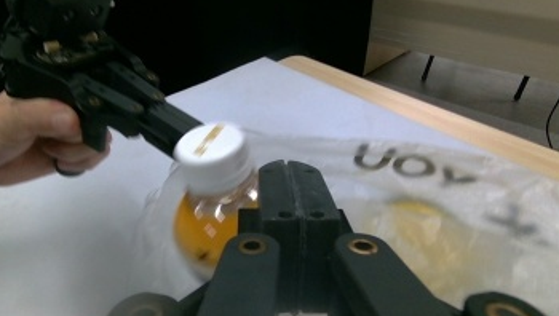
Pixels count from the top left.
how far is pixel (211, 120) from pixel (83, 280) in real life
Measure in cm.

My estimate is 26.6 centimetres.

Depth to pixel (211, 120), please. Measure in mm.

Somewhere near 487 millimetres.

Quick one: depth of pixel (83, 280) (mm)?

I'd say 289 millimetres.

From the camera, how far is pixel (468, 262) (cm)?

Roughly 26.8 centimetres from the viewpoint.

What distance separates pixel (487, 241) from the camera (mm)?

Depth: 284 millimetres.

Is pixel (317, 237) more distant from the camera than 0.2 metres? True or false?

false

